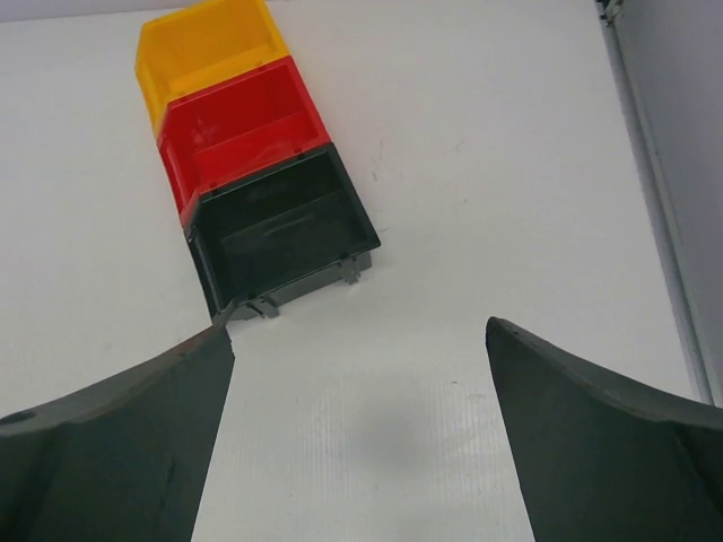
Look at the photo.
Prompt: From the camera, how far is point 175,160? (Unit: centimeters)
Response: 47.5 cm

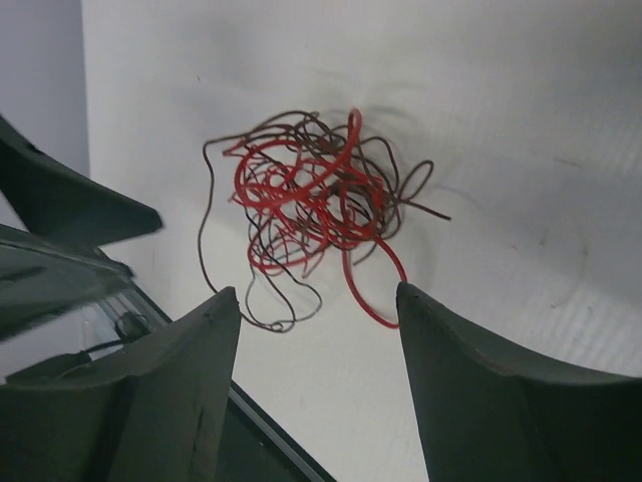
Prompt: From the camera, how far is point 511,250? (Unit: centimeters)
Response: 18.8 cm

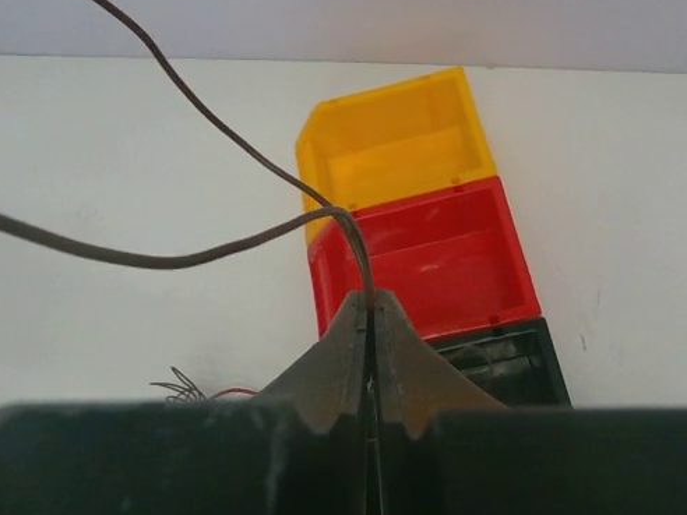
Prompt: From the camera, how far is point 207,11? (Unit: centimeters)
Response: 59.3 cm

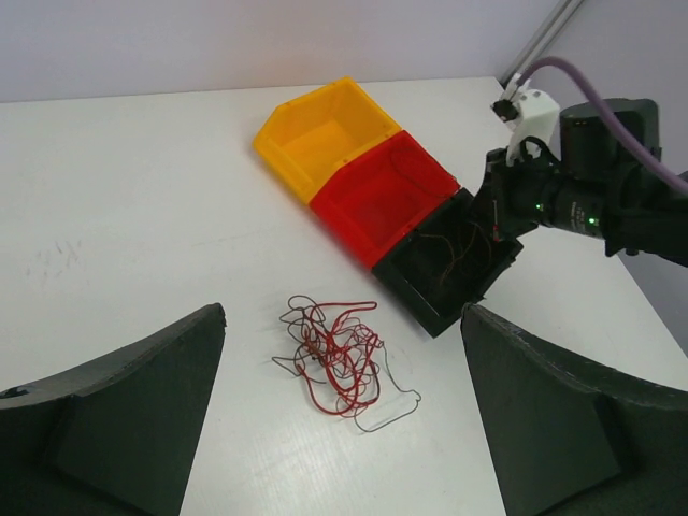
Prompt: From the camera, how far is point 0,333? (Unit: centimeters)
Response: 41.4 cm

